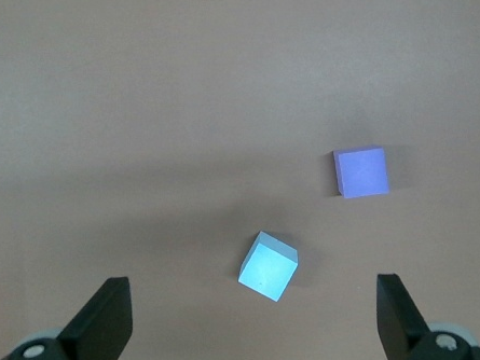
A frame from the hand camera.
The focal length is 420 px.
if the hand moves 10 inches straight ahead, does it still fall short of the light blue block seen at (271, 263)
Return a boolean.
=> true
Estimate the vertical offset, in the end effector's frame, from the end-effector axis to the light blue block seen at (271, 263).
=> down 6.3 inches
